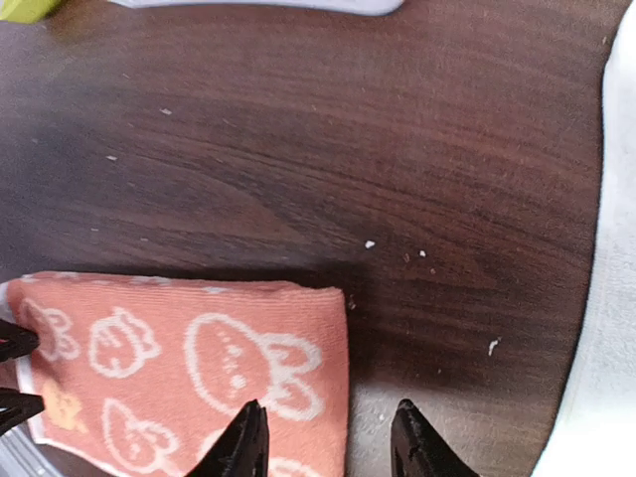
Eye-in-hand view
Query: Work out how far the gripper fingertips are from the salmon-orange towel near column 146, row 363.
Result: 105 millimeters
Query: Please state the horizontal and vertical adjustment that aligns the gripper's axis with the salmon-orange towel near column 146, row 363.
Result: left 90 millimeters, down 30 millimeters
